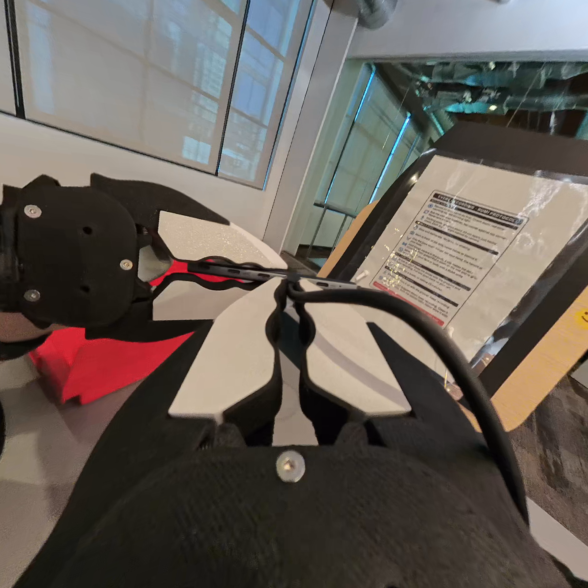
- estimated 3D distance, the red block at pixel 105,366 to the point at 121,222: 0.23 m
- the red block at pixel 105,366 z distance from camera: 0.28 m
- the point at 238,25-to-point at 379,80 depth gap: 1.48 m
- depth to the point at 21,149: 1.81 m
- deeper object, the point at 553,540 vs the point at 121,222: The point at 553,540
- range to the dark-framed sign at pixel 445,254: 0.36 m
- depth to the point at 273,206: 3.60 m
